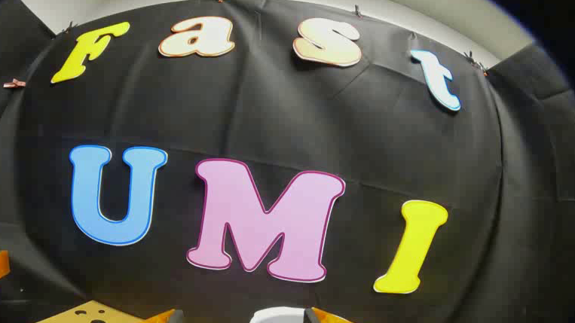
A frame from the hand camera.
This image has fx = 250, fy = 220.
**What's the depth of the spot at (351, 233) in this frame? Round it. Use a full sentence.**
From the look of it, the spot at (351, 233) is 22in from the camera.

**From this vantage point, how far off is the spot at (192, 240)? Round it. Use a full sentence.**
The distance from the camera to the spot at (192, 240) is 21in.

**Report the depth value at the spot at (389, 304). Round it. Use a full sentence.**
The z-distance from the camera to the spot at (389, 304) is 21in.

